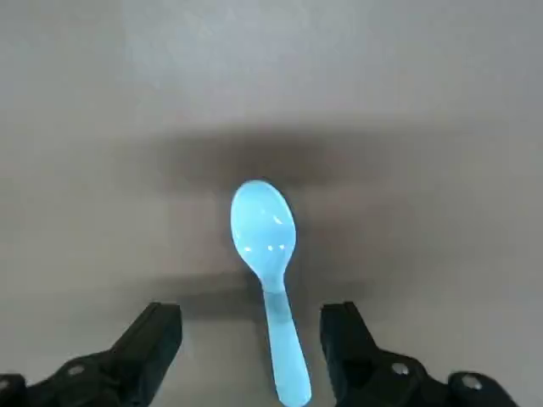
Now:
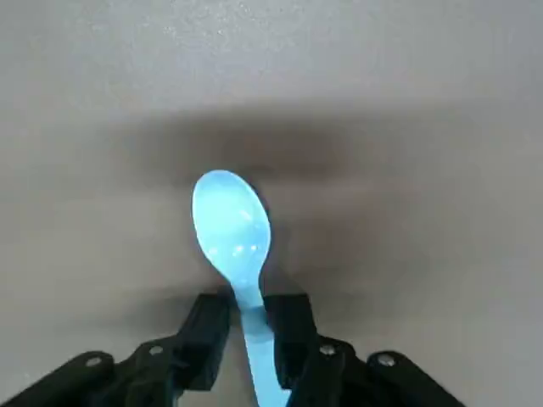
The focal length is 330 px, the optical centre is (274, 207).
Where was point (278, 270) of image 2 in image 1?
[295, 264]
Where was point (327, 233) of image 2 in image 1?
[336, 231]
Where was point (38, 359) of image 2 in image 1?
[84, 344]
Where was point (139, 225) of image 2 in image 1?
[177, 225]
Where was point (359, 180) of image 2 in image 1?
[363, 186]
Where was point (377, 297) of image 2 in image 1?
[380, 287]
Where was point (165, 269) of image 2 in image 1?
[198, 263]
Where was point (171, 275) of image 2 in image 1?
[203, 268]
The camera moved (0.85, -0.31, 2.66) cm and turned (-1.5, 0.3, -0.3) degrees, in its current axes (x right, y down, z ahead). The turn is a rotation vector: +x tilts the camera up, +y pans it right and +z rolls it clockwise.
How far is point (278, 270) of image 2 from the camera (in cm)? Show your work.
Same point in image 1: (295, 264)
Lens distortion: small
Corrected for the turn = (295, 264) rotated by (1.5, -0.3, 0.3) degrees = (293, 255)
Disparity in x = 293 − 278 = 15 px
Pixels from centre = 293 − 274 = 19 px
Depth = (focal length × move right − pixels from centre × move ahead) ÷ disparity = (330 × 0.85 − 19 × 2.66) ÷ 15 = (280.5 − 50.54) ÷ 15 = 229.96 ÷ 15 = 15.3 cm
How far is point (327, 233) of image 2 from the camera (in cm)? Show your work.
Same point in image 1: (336, 231)
Lens distortion: small
Corrected for the turn = (336, 231) rotated by (1.5, -0.3, 0.3) degrees = (334, 223)
Disparity in y = 223 − 233 = -10 px
Pixels from centre = 223 − 207 = 16 px
Depth = (focal length × move down − pixels from centre × move ahead) ÷ disparity = (330 × (-0.31) − 16 × 2.66) ÷ (-10) = (-102.3 − 42.56) ÷ (-10) = -144.86 ÷ (-10) = 14.5 cm
